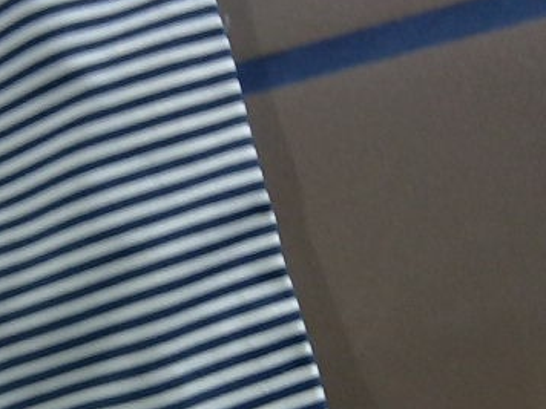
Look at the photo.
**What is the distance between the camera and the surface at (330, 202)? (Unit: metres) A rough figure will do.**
I'd say 0.20 m.

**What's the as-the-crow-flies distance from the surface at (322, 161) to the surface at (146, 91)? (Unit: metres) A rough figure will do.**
I get 0.05 m.

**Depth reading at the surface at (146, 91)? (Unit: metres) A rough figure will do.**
Estimated at 0.19 m.

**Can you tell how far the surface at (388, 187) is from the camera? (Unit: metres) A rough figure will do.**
I'd estimate 0.20 m.

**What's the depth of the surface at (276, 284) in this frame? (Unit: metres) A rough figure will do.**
Maybe 0.20 m.

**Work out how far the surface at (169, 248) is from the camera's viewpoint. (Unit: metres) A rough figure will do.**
That's 0.19 m.

